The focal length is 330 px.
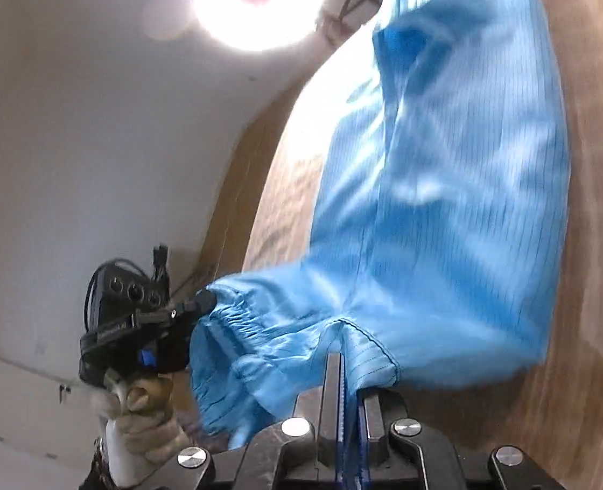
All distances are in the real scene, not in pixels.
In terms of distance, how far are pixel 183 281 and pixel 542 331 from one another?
286.0 cm

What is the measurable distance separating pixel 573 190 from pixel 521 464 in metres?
0.163

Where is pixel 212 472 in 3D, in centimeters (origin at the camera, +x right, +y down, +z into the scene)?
(-2.2, 5.3, 6.3)

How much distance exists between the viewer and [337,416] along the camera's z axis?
8.3cm

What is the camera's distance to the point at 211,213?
279.5 centimetres

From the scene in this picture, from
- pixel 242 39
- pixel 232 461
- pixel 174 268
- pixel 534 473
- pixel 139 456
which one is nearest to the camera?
pixel 534 473

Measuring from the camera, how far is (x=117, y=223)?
2402 mm

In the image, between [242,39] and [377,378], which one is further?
[242,39]

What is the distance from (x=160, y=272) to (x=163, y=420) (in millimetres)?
2537

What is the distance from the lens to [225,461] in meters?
0.069

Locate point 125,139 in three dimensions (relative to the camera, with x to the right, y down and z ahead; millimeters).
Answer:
(-1438, -868, 2341)

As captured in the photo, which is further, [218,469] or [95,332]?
[95,332]

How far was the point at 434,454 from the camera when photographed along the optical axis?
6.2 centimetres

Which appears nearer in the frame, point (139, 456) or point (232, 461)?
point (232, 461)

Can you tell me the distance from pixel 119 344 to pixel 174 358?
5.1cm

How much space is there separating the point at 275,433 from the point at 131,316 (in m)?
0.206

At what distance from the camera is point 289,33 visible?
2.247 feet

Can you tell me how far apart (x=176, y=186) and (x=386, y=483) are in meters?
2.821

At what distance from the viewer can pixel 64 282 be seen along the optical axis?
2.193 meters

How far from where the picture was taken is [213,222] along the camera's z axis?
272.6 cm

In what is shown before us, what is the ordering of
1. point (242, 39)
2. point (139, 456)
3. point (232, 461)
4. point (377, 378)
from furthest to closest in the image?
point (242, 39), point (139, 456), point (377, 378), point (232, 461)

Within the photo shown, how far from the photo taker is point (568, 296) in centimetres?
13.3

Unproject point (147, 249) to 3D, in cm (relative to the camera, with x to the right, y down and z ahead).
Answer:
(-128.5, 1.6, 256.2)
